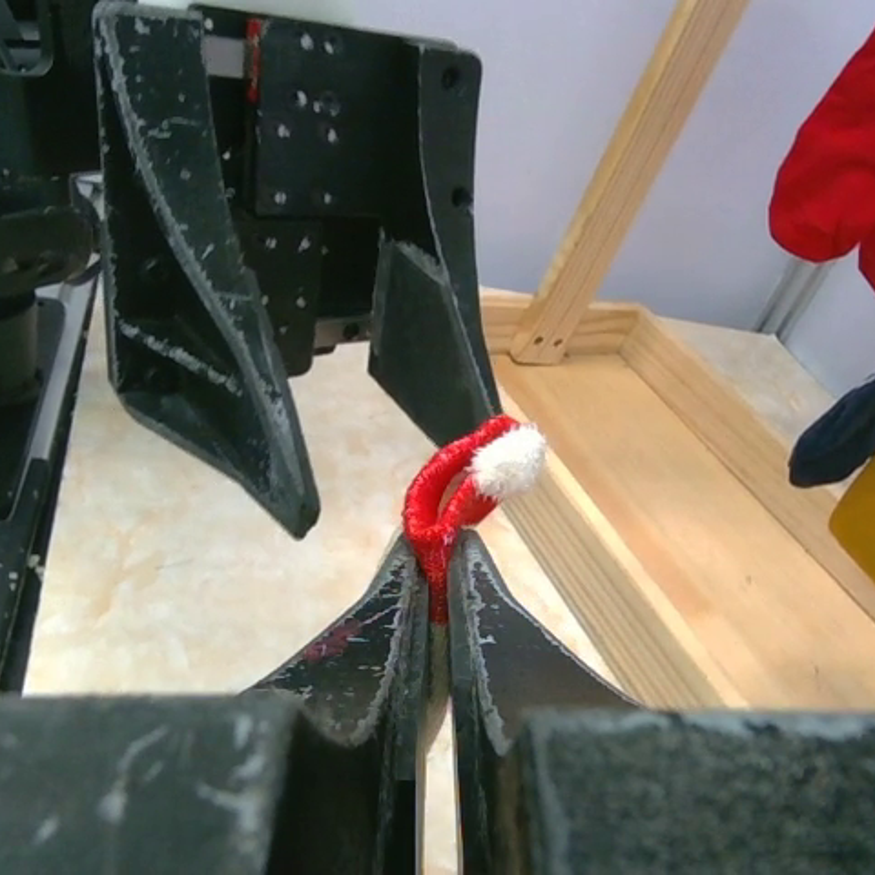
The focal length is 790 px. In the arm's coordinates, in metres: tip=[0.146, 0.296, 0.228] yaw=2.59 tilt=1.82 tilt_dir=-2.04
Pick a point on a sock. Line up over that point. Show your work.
Sock: at (454, 489)
Going straight down, the gripper lands at: (444, 551)
Gap right in the picture: about -0.001 m
Gap up in the picture: about 0.009 m
Picture right, in the arm's axes = (cos(yaw), sin(yaw)) = (cos(2.59), sin(2.59)) = (-0.852, 0.524)
Picture up, in the arm's axes = (-sin(yaw), cos(yaw)) = (-0.524, -0.852)
Move = gap right * picture right + gap up * picture up = -0.001 * (-0.852, 0.524) + 0.009 * (-0.524, -0.852) = (-0.004, -0.008) m
Goal = tip + move = (0.146, 0.296) + (-0.004, -0.008) = (0.142, 0.288) m
Distance to move = sqrt((-0.004)^2 + (-0.008)^2) = 0.009 m
Lined up before moving (within 0.02 m)? 0.009 < 0.02, so yes
